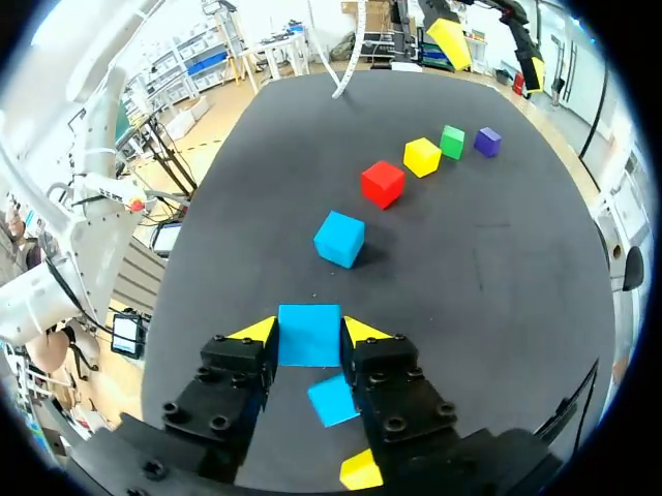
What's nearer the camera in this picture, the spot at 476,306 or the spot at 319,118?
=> spot at 476,306
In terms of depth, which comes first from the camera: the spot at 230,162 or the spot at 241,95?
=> spot at 230,162
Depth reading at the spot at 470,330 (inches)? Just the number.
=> 5.3
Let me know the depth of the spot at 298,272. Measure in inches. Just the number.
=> 7.4
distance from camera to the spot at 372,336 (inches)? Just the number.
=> 3.1
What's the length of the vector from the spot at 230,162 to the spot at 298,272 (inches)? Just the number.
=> 8.2
